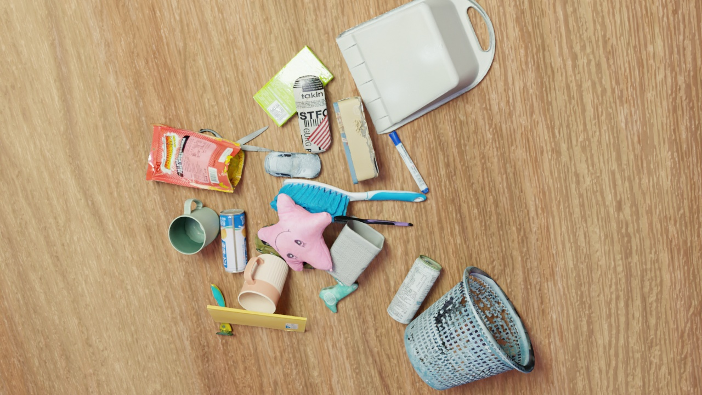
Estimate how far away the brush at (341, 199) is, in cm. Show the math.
Edges: (282, 183), (425, 200)
Actual size parallel to the image plane ≈ 30.2 cm
Size in pixels = √((425 - 282)² + (200 - 183)²) = 144 px
Focal length ≈ 500 px
Distance from the camera = focal length · actual size / size in pixels = 500 · 30.2 / 144 = 104.9 cm
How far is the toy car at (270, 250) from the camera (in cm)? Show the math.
Edges: (270, 224), (310, 269)
Actual size parallel to the image plane ≈ 13.3 cm
Size in pixels = √((310 - 270)² + (269 - 224)²) = 60 px
Distance from the camera = focal length · actual size / size in pixels = 500 · 13.3 / 60 = 110.8 cm
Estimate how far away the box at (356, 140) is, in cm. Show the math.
Edges: (346, 98), (367, 179)
Actual size parallel to the image plane ≈ 17.1 cm
Size in pixels = √((367 - 346)² + (179 - 98)²) = 84 px
Distance from the camera = focal length · actual size / size in pixels = 500 · 17.1 / 84 = 101.8 cm
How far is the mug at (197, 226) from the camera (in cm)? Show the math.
Edges: (208, 207), (179, 252)
Actual size parallel to the image plane ≈ 11.6 cm
Size in pixels = √((208 - 179)² + (252 - 207)²) = 54 px
Distance from the camera = focal length · actual size / size in pixels = 500 · 11.6 / 54 = 107.4 cm
